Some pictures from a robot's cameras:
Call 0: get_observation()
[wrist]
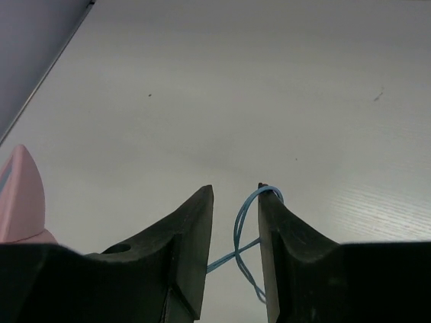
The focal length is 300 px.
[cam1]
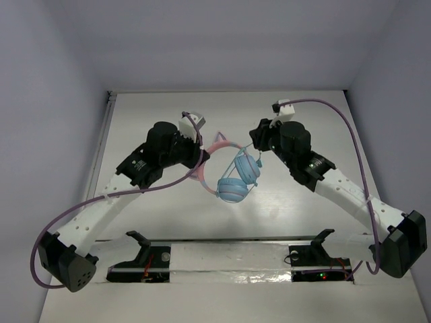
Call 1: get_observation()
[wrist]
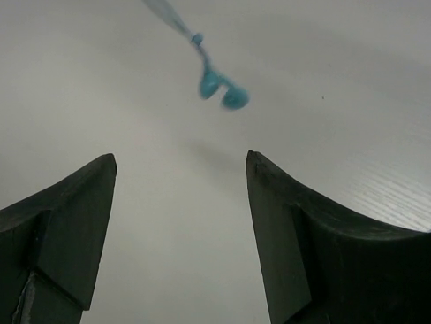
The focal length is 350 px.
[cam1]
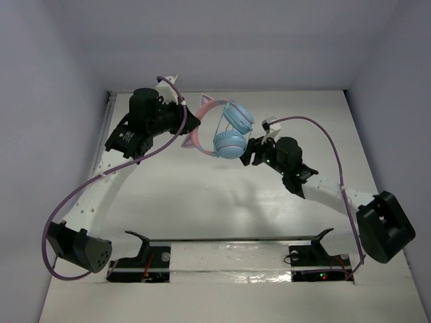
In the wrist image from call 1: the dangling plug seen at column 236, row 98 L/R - right
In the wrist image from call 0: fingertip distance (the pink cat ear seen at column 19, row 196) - 4.2 inches
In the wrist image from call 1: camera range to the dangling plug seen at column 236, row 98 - 13.2 inches
